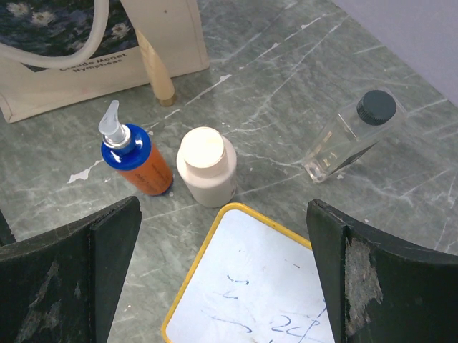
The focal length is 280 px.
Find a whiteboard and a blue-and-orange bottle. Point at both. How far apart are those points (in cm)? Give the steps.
Whiteboard: at (257, 286), depth ≈ 29.8 cm
Blue-and-orange bottle: at (139, 163), depth ≈ 31.5 cm
Difference across the image ≈ 18.6 cm
Depth difference = 31.5 − 29.8 = 1.7 cm
Total distance = √(difference across the image² + depth difference²) = √(18.6² + 1.7²) = 18.7 cm
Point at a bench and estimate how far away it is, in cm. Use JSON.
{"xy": [286, 64], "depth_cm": 51.5}
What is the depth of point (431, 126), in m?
0.475
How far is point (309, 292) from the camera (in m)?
0.284
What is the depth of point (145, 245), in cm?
41.2
